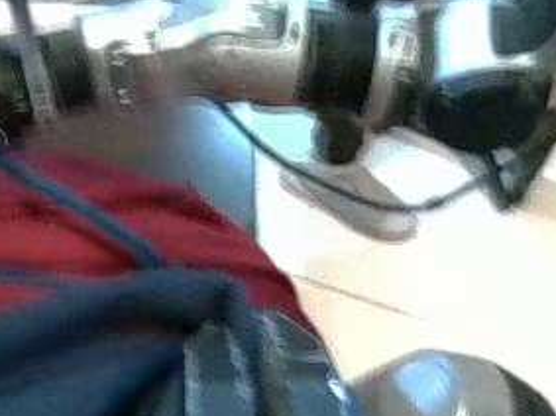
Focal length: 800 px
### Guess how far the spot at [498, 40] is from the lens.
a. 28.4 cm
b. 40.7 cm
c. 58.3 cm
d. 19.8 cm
b

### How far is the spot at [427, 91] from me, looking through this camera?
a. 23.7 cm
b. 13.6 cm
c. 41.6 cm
c

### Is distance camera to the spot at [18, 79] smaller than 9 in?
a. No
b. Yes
a

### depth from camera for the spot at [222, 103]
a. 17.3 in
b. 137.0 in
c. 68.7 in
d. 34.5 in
a

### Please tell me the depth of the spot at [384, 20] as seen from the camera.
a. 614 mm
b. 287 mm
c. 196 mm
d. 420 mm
d

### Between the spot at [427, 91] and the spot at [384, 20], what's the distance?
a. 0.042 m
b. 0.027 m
a

